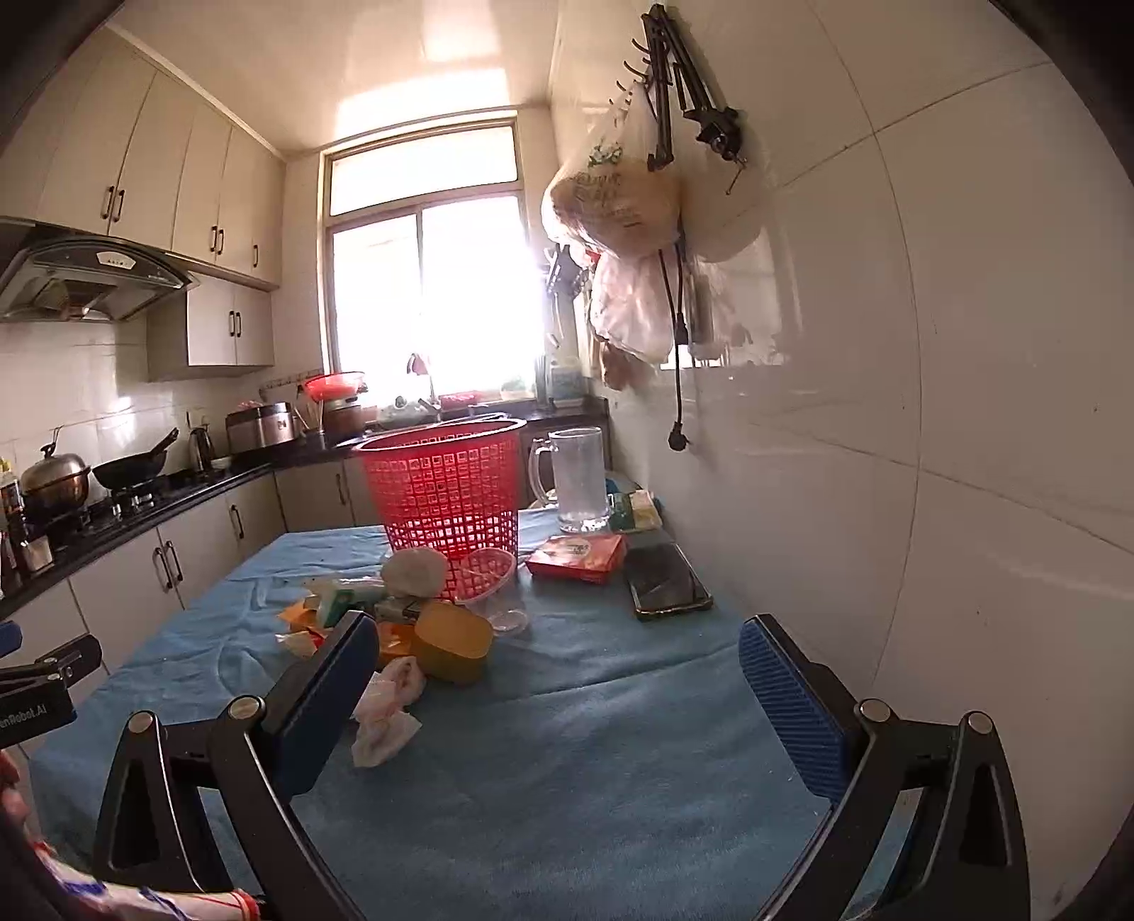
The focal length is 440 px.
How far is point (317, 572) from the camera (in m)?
0.567
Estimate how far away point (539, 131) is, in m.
1.791
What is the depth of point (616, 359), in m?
1.189
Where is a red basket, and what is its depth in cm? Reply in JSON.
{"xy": [443, 484], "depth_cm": 41.9}
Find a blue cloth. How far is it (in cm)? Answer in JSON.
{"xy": [612, 772], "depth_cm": 22.6}
